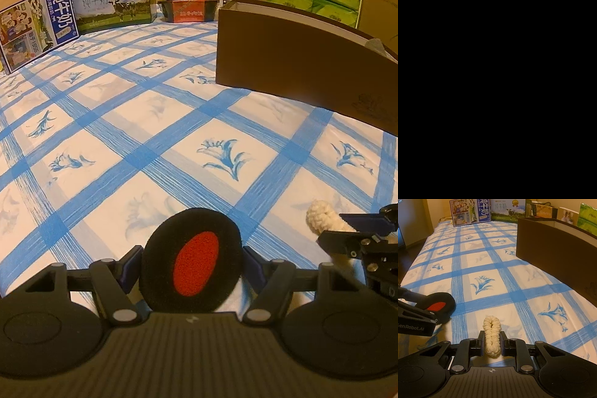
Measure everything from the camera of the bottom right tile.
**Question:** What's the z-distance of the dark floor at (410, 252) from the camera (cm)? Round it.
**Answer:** 194 cm.

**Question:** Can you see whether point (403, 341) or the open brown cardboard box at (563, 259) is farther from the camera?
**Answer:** The open brown cardboard box at (563, 259).

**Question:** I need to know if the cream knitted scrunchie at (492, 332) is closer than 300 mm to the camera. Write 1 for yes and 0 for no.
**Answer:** 1

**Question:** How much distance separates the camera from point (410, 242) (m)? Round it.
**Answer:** 2.02 m.

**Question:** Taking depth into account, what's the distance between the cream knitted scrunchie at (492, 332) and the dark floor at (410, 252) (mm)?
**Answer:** 2836 mm.

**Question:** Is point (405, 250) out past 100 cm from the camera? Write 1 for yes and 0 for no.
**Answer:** 1

